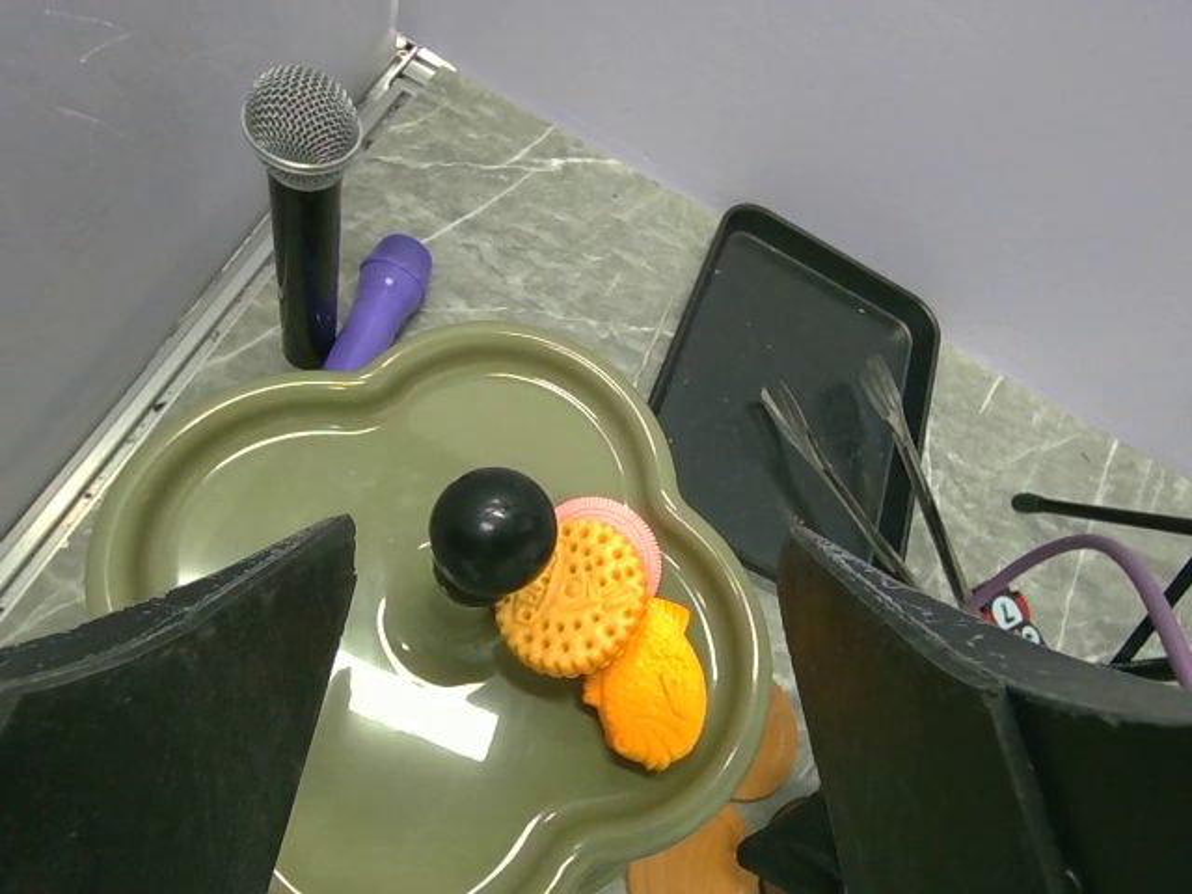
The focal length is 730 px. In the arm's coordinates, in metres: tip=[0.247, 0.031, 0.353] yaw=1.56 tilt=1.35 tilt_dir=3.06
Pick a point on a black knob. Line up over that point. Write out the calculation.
Black knob: at (492, 531)
Where the gripper would land: (538, 566)
Offset right in the picture: about -0.012 m
Offset up in the picture: about 0.004 m
Picture right, in the arm's axes = (cos(yaw), sin(yaw)) = (cos(1.56), sin(1.56)) = (0.011, 1.000)
Picture up, in the arm's axes = (-sin(yaw), cos(yaw)) = (-1.000, 0.011)
Move = offset right * picture right + offset up * picture up = -0.012 * (0.011, 1.000) + 0.004 * (-1.000, 0.011) = (-0.004, -0.012) m
Goal = tip + move = (0.247, 0.031) + (-0.004, -0.012) = (0.243, 0.019) m
Length of the move = sqrt((-0.004)^2 + (-0.012)^2) = 0.013 m
Lined up to begin with (within 0.02 m)? 0.013 < 0.02, so yes
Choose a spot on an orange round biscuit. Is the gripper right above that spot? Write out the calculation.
Orange round biscuit: at (574, 596)
Where the gripper would land: (538, 566)
Offset right in the picture: about 0.023 m
Offset up in the picture: about 0.005 m (measured parallel to the ground, though from here the point appears below the landing spot)
Picture right, in the arm's axes = (cos(yaw), sin(yaw)) = (cos(1.56), sin(1.56)) = (0.011, 1.000)
Picture up, in the arm's axes = (-sin(yaw), cos(yaw)) = (-1.000, 0.011)
Move = offset right * picture right + offset up * picture up = 0.023 * (0.011, 1.000) + 0.005 * (-1.000, 0.011) = (-0.005, 0.023) m
Goal = tip + move = (0.247, 0.031) + (-0.005, 0.023) = (0.242, 0.054) m
Length of the move = sqrt((-0.005)^2 + 0.023^2) = 0.024 m
Lined up (within 0.02 m)? 0.024 >= 0.02, so no
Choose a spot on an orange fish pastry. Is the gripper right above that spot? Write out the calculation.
Orange fish pastry: at (652, 690)
Where the gripper would land: (538, 566)
Offset right in the picture: about 0.050 m
Offset up in the picture: about -0.018 m
Picture right, in the arm's axes = (cos(yaw), sin(yaw)) = (cos(1.56), sin(1.56)) = (0.011, 1.000)
Picture up, in the arm's axes = (-sin(yaw), cos(yaw)) = (-1.000, 0.011)
Move = offset right * picture right + offset up * picture up = 0.050 * (0.011, 1.000) + (-0.018) * (-1.000, 0.011) = (0.019, 0.050) m
Goal = tip + move = (0.247, 0.031) + (0.019, 0.050) = (0.266, 0.081) m
Length of the move = sqrt(0.019^2 + 0.050^2) = 0.053 m
Lined up (within 0.02 m)? 0.053 >= 0.02, so no
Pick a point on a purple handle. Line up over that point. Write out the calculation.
Purple handle: at (382, 298)
Where the gripper would land: (538, 566)
Offset right in the picture: about -0.050 m
Offset up in the picture: about 0.264 m
Picture right, in the arm's axes = (cos(yaw), sin(yaw)) = (cos(1.56), sin(1.56)) = (0.011, 1.000)
Picture up, in the arm's axes = (-sin(yaw), cos(yaw)) = (-1.000, 0.011)
Move = offset right * picture right + offset up * picture up = -0.050 * (0.011, 1.000) + 0.264 * (-1.000, 0.011) = (-0.265, -0.047) m
Goal = tip + move = (0.247, 0.031) + (-0.265, -0.047) = (-0.018, -0.016) m
Length of the move = sqrt((-0.265)^2 + (-0.047)^2) = 0.269 m
Lined up to begin with (within 0.02 m)? 0.269 >= 0.02, so no
